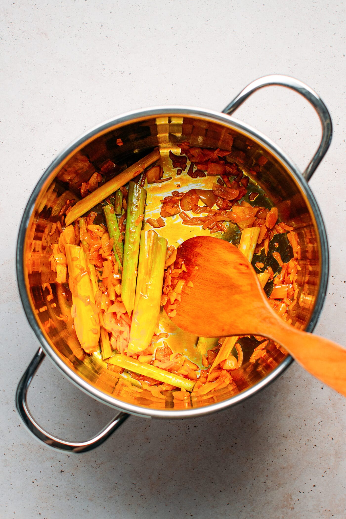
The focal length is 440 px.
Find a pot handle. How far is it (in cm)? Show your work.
Location: (43, 433)
Endpoints: (17, 386), (97, 446)
Apparent size = √((97 - 17)² + (446 - 386)²) = 100 px
Real size ≈ 7.4 cm
Distance = focal length × real size / apparent size = 440 × 7.4 / 100 = 32.6 cm
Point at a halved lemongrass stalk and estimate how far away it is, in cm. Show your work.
Location: (132, 244)
Endpoints: (128, 314), (137, 183)
Apparent size = √((137 - 128)² + (314 - 183)²) = 131 px
Real size ≈ 12.0 cm
Distance = focal length × real size / apparent size = 440 × 12.0 / 131 = 40.3 cm
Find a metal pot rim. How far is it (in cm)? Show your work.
Location: (143, 116)
Endpoints: (117, 406), (218, 113)
Apparent size = √((218 - 117)² + (406 - 113)²) = 310 px
Real size ≈ 22.5 cm
Distance = focal length × real size / apparent size = 440 × 22.5 / 310 = 31.9 cm
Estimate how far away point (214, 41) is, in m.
0.406
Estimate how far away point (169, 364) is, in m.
0.404
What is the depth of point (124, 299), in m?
0.402
